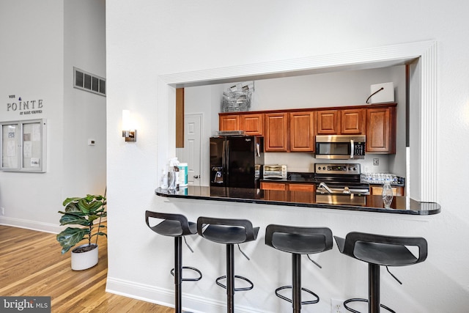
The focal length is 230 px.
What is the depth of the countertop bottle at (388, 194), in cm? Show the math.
Edge pixels: (387, 180), (387, 209)
Physical span ≈ 18.9 cm
Span in pixels = 209 - 180 = 29 px
Distance from the camera = focal length · physical span / span in pixels = 230 · 18.9 / 29 = 149.9 cm
